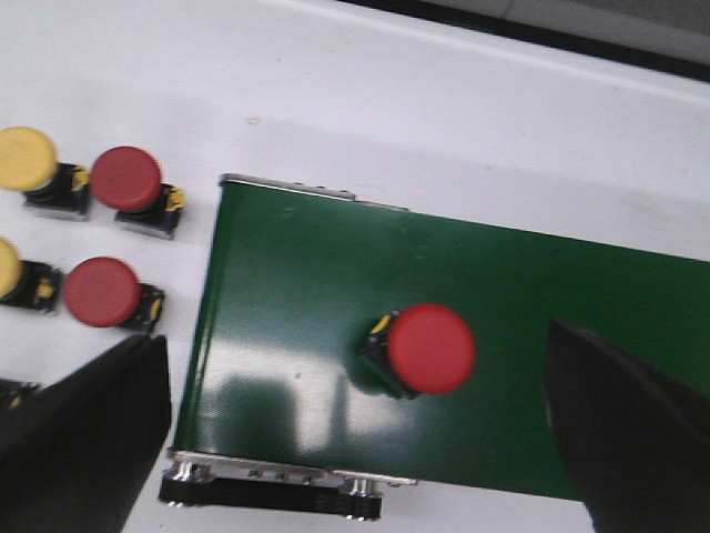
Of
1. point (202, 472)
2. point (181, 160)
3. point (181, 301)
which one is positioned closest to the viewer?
point (202, 472)

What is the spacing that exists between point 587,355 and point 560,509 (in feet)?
1.092

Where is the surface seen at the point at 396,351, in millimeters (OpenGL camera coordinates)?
(17, -45, -222)

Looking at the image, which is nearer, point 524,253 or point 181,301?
point 524,253

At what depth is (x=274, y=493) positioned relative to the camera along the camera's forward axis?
0.946 ft

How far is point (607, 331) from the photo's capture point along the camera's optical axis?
12.76 inches

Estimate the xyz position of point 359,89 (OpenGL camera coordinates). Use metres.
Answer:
(0.003, 0.117, -0.420)

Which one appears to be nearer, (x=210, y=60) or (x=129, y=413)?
(x=129, y=413)

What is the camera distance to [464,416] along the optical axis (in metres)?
0.299

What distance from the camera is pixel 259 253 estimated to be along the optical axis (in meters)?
0.306

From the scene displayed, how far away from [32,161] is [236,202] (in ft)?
0.357

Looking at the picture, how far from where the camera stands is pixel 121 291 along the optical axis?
28.5cm

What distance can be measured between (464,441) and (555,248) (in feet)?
0.414

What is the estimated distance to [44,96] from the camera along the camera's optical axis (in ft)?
1.251

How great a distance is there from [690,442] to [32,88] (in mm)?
432

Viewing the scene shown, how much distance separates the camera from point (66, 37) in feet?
1.300

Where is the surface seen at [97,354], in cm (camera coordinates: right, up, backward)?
(-16.3, -7.1, -34.4)

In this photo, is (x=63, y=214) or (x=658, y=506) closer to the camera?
(x=658, y=506)

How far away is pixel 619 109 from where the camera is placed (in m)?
0.447

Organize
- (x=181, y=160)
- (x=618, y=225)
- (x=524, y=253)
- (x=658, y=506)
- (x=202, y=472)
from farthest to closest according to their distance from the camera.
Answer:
(x=618, y=225) → (x=181, y=160) → (x=524, y=253) → (x=202, y=472) → (x=658, y=506)

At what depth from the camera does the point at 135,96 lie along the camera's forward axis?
1.284 feet

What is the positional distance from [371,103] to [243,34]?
0.362 ft

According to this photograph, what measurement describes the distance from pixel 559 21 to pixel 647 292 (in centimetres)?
22.7
